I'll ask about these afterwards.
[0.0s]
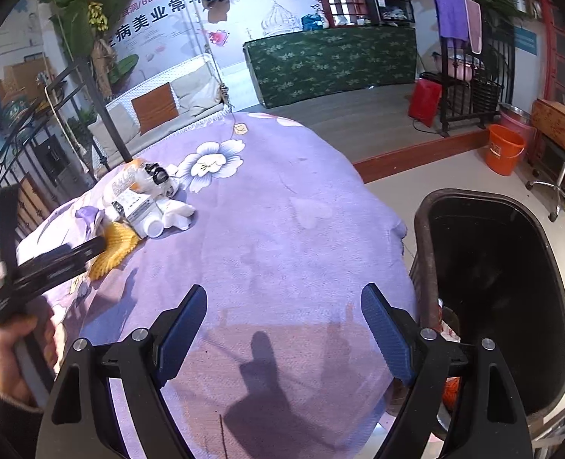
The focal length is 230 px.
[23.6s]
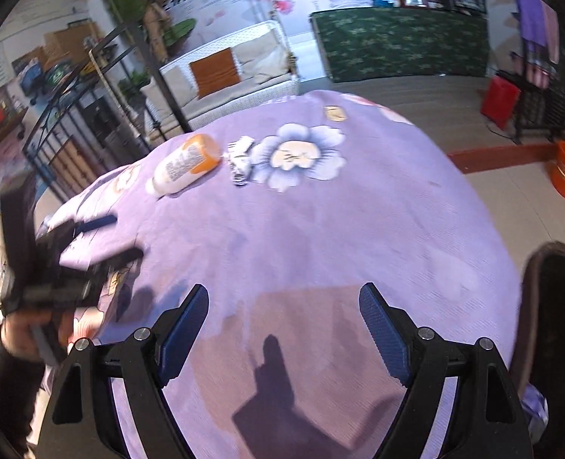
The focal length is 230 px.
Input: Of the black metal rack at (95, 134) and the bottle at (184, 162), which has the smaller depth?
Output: The bottle, it seems.
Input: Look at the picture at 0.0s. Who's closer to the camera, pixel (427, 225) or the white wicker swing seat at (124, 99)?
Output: Pixel (427, 225), by the look of it.
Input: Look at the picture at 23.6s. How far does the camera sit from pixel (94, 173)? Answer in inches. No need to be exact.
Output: Close to 41 inches.
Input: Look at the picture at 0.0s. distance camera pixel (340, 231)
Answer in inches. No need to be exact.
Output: I'd estimate 8 inches.
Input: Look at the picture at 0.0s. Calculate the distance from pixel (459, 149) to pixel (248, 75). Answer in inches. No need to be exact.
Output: Best guess: 88 inches.
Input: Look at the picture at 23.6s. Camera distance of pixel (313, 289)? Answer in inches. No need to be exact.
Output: Close to 7 inches.
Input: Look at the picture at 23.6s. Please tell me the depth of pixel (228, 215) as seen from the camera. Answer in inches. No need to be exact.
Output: 11 inches, roughly.
